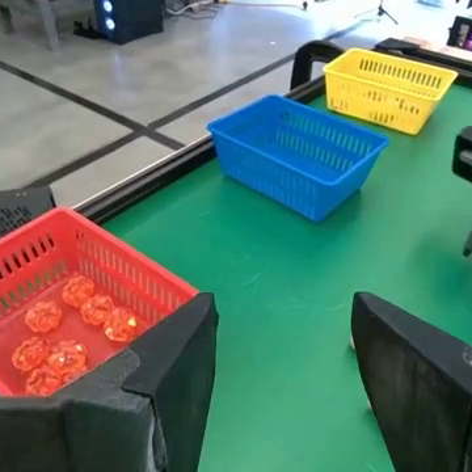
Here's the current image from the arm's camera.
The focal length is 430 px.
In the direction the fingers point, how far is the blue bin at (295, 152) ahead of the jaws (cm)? 41.5
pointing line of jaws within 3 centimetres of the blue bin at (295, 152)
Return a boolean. False
